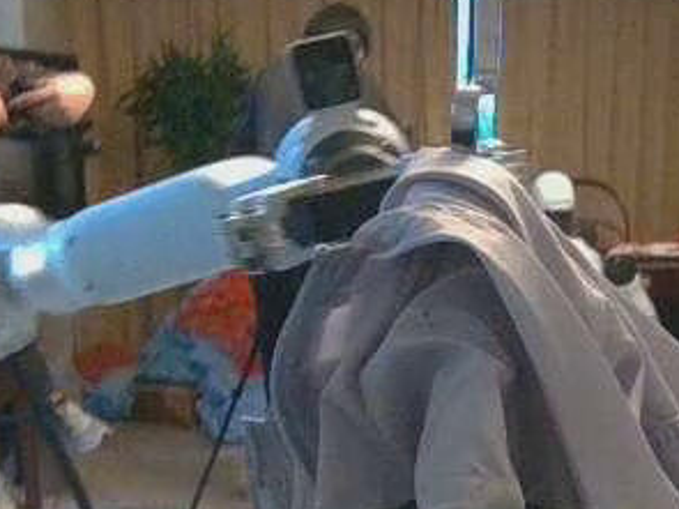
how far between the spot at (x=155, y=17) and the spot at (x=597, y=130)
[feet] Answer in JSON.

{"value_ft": 8.3}

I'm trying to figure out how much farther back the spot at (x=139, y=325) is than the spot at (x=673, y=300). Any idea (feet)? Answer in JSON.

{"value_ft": 5.1}

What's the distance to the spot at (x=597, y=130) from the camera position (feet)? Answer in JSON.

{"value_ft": 17.2}

